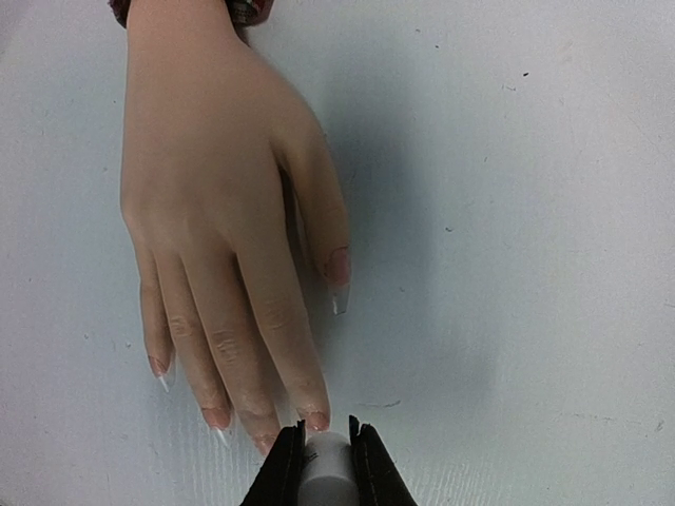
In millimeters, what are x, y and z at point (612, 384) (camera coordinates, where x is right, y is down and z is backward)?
(130, 60, -125)

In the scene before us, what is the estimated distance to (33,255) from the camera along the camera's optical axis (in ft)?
0.515

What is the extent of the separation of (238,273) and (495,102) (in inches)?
5.22

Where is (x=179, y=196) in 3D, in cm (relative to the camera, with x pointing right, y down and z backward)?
(-5.1, -1.9, -11.6)

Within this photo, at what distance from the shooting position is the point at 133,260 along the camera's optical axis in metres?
0.150

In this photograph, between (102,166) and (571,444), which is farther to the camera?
(102,166)

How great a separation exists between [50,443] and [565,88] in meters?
0.337

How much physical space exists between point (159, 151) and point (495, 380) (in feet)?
0.515

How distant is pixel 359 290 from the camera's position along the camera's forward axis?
0.461 feet

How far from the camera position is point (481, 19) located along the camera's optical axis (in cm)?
15.0

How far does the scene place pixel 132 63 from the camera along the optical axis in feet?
0.411

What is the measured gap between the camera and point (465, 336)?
13.5cm

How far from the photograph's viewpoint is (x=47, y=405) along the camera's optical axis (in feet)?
0.481

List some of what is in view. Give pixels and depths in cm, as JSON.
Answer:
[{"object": "small white cylinder", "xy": [327, 469], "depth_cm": 7.1}]

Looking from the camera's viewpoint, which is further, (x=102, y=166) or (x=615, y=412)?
(x=102, y=166)

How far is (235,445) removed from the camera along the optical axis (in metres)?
0.137

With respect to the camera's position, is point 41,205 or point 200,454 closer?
point 200,454

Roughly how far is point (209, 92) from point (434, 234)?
0.102 meters
